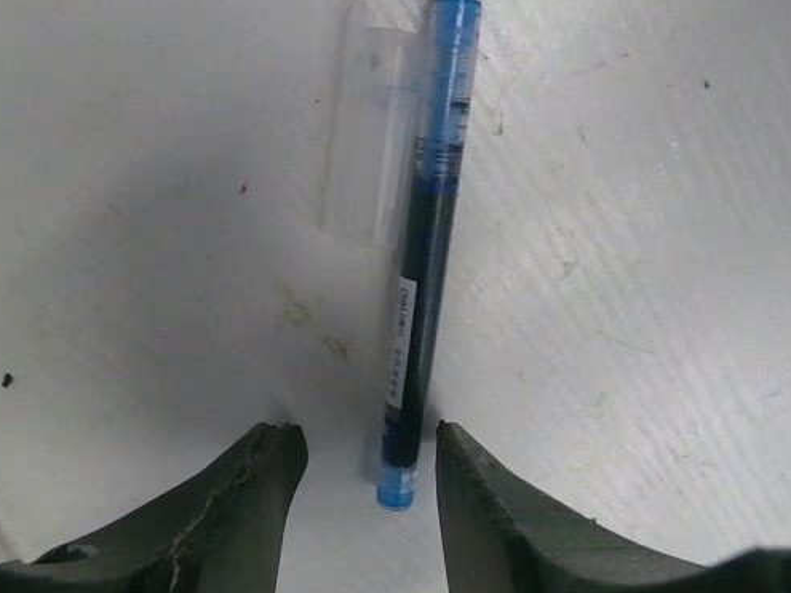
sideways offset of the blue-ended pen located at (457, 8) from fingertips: 0.017 meters right
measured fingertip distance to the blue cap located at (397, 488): 0.016 meters
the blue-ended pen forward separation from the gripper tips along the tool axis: 0.039 meters
